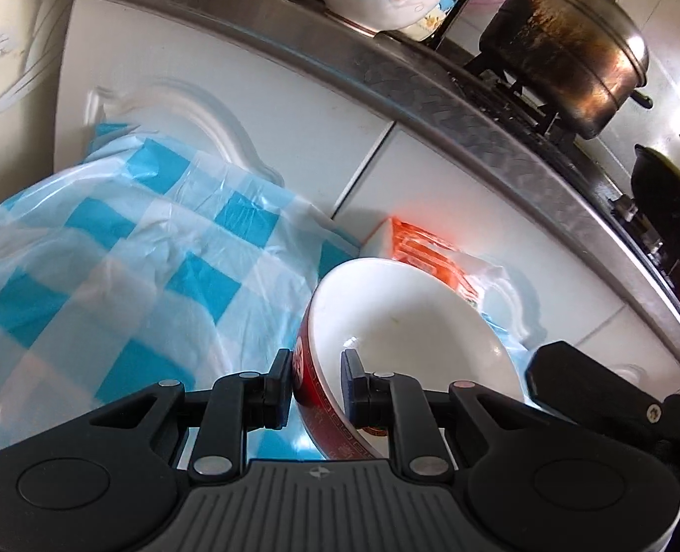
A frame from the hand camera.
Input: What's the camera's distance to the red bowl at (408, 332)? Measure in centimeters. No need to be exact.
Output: 19 cm from the camera.
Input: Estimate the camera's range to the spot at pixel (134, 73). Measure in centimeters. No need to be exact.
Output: About 29 cm from the camera.
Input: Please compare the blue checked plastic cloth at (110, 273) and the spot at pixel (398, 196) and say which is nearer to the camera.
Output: The blue checked plastic cloth at (110, 273).
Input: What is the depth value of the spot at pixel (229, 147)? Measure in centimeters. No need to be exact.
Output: It's 32 cm away.
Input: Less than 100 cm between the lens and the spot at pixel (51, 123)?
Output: Yes
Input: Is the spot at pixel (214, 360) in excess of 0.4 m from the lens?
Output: No
